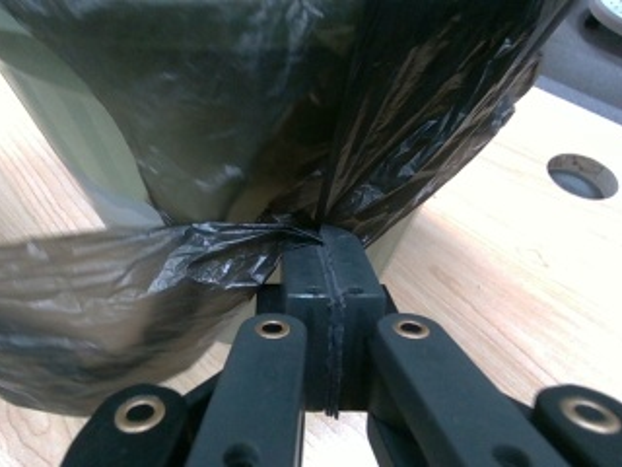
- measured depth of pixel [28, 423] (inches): 8.0
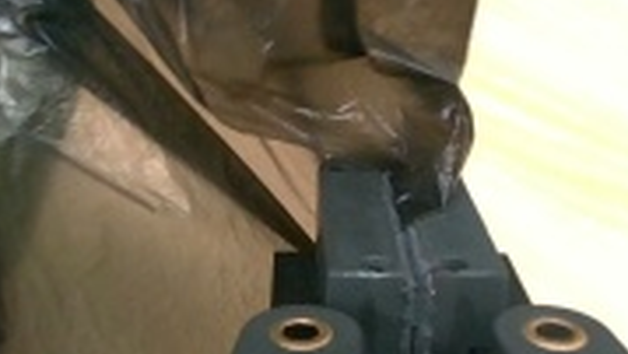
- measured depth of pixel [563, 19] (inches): 13.1
